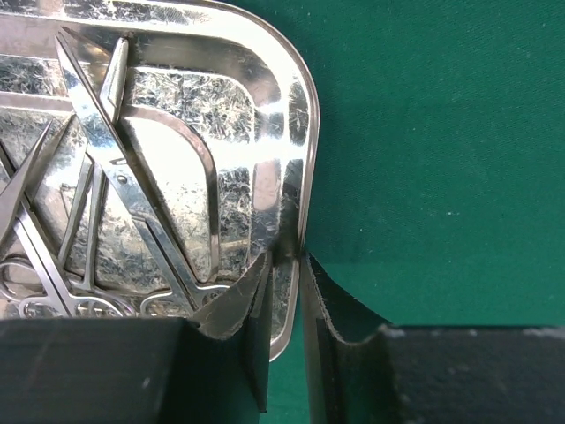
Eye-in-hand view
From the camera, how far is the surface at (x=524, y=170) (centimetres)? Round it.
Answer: Estimated at 12 cm.
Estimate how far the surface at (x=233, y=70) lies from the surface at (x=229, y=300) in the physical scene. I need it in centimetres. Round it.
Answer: It comes to 7 cm.
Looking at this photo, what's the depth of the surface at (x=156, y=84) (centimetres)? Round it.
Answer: Its depth is about 11 cm.
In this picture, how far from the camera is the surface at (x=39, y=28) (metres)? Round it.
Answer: 0.10 m from the camera.
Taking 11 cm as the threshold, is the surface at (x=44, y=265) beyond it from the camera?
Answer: Yes.
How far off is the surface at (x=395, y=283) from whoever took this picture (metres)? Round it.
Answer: Its depth is about 0.16 m.
